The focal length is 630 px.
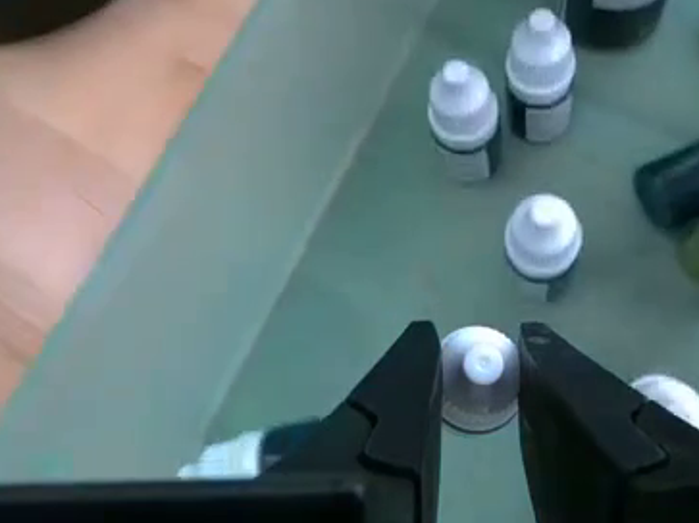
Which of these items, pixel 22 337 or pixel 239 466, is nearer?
pixel 239 466

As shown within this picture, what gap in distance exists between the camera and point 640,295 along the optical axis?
164mm

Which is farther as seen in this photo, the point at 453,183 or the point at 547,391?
the point at 453,183

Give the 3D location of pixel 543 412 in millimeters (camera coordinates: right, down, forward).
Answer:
(25, 20, 79)

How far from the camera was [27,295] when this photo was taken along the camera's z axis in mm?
217

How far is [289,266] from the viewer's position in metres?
0.193

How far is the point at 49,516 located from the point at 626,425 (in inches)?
2.13

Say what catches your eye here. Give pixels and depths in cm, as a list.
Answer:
- translucent green tray [301, 227]: 19.5 cm

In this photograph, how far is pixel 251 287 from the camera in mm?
187

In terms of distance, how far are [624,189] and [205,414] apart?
0.138 m

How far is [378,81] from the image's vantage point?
200 millimetres

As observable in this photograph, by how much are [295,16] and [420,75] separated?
0.177ft

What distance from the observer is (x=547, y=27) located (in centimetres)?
14.0

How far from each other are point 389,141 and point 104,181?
0.099 m

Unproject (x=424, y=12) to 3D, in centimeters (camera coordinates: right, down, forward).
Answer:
(2.5, -8.3, 20.3)

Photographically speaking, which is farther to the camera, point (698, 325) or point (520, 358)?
point (698, 325)

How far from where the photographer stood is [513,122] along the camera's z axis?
6.92 inches

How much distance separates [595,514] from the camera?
6.4cm
